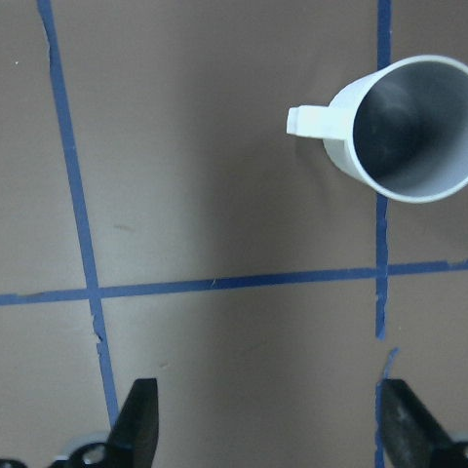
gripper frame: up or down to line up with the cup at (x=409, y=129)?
up

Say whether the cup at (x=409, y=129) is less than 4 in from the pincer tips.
no

